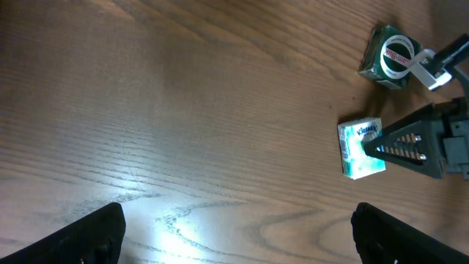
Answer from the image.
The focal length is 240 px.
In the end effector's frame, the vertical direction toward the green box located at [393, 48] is up.
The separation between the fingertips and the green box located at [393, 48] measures 327 mm.
